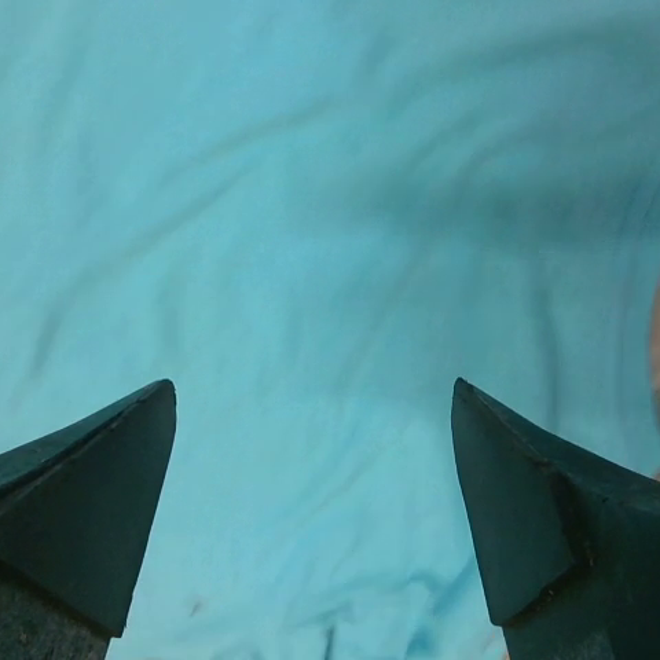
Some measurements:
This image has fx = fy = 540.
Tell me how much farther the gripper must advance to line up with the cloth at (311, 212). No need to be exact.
9 cm forward.
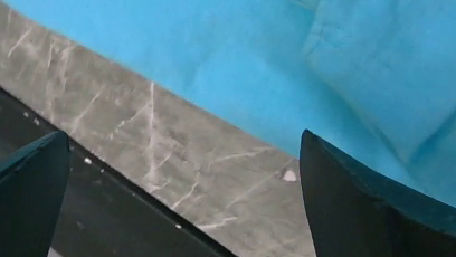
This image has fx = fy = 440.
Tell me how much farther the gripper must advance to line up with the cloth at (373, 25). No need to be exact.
4 cm forward.
